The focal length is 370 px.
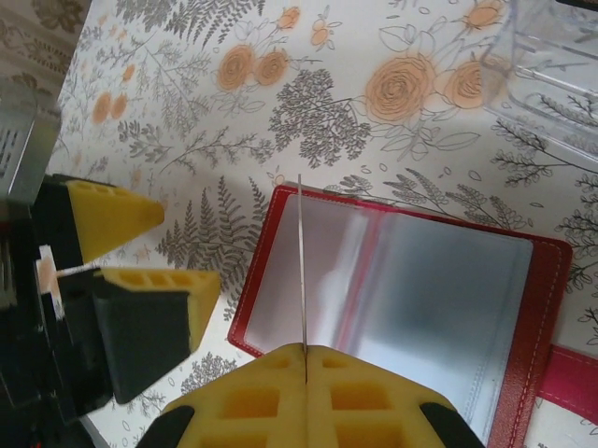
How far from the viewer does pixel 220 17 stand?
31.9 cm

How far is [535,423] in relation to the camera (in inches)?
5.57

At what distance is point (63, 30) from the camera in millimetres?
547

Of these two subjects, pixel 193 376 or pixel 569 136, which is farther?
pixel 193 376

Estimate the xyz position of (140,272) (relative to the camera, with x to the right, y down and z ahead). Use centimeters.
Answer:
(-7.3, 2.2, 16.4)

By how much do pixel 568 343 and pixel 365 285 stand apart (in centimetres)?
8.6

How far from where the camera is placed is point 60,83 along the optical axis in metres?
0.562

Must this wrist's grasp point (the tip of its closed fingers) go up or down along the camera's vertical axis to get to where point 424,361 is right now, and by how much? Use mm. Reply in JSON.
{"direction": "down", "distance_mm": 28}

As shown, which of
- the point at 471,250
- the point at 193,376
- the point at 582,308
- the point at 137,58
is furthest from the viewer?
the point at 137,58

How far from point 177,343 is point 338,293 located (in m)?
0.083

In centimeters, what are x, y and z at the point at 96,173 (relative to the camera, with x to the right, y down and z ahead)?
(-22.2, -5.5, 39.2)

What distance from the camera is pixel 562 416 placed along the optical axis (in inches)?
5.41

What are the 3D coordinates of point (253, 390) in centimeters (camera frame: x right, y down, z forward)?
(-0.9, 3.3, 7.1)

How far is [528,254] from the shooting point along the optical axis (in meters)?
0.151

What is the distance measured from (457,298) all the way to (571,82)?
0.107 metres

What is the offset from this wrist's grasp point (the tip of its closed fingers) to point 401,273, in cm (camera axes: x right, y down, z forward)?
(4.7, -1.1, 8.5)

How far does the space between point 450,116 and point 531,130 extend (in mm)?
38

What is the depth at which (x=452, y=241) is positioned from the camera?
17.1 cm

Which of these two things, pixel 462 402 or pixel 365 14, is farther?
pixel 365 14

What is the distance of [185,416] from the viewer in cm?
6.1

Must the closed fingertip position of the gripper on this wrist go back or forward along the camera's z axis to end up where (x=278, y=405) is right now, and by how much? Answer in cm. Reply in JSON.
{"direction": "back", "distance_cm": 2.5}

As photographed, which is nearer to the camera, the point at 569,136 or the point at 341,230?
the point at 569,136

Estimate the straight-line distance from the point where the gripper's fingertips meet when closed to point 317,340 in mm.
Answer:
105

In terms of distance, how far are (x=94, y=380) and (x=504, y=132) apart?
214 millimetres

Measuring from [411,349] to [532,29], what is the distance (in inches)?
6.40

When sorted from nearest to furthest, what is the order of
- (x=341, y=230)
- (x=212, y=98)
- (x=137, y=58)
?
(x=341, y=230)
(x=212, y=98)
(x=137, y=58)

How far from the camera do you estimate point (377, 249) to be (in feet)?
0.612
